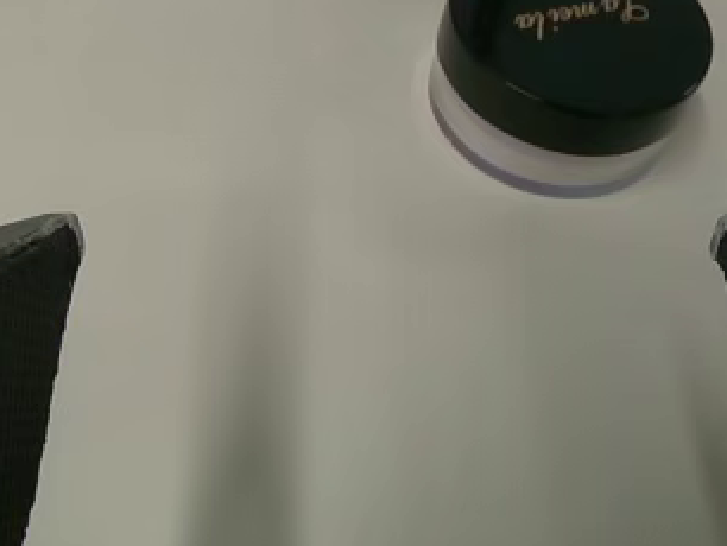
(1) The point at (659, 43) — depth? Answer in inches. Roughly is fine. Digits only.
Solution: 7
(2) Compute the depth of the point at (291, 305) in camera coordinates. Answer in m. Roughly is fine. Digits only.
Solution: 0.18
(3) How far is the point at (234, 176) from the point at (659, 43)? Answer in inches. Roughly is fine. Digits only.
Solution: 4
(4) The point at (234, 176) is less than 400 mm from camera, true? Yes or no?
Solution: yes
